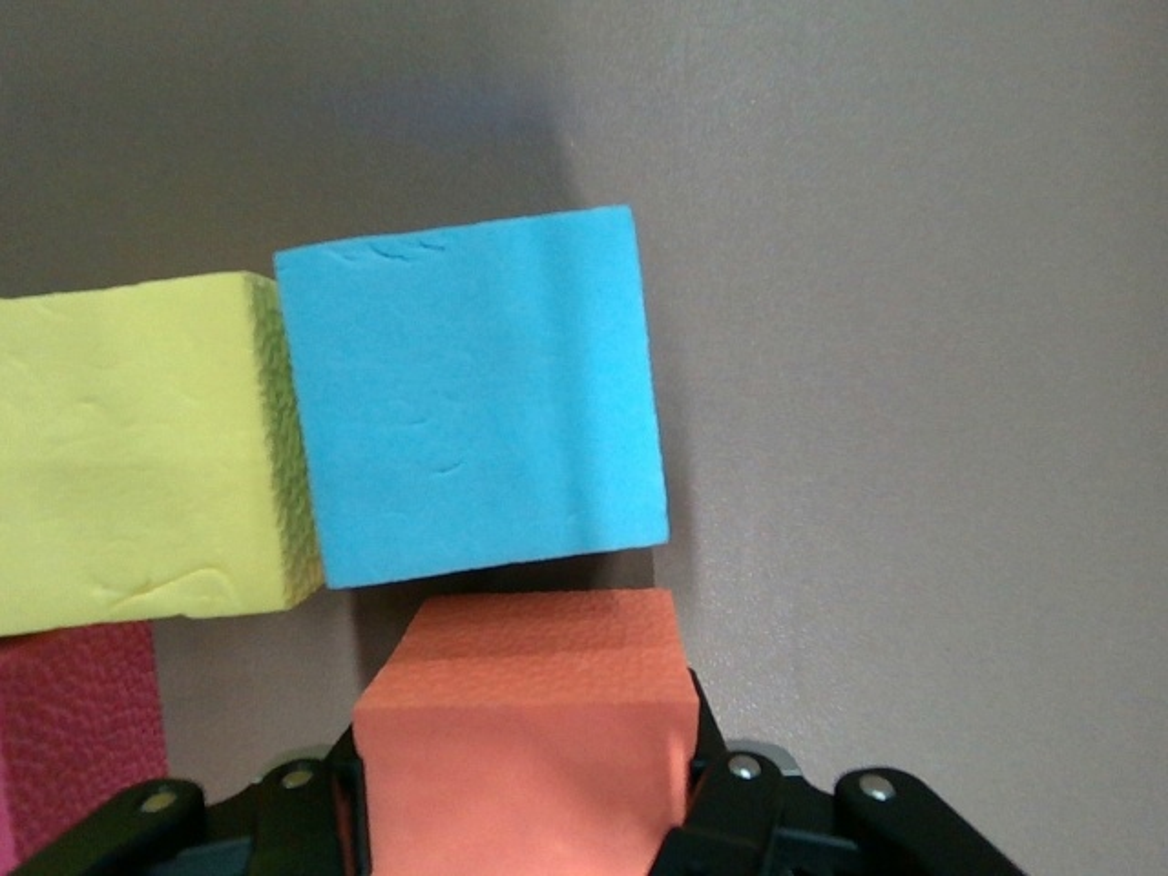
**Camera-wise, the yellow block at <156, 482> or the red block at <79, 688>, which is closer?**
The yellow block at <156, 482> and the red block at <79, 688> differ in depth, and the closer of them is the yellow block.

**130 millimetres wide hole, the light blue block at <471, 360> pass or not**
yes

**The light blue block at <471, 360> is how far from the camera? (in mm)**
The range from the camera to the light blue block at <471, 360> is 120 millimetres.

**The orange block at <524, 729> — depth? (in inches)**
The distance from the camera to the orange block at <524, 729> is 4.5 inches.

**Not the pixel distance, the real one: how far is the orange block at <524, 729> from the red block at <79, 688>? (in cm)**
Between the orange block at <524, 729> and the red block at <79, 688>, the distance is 10.2 centimetres.

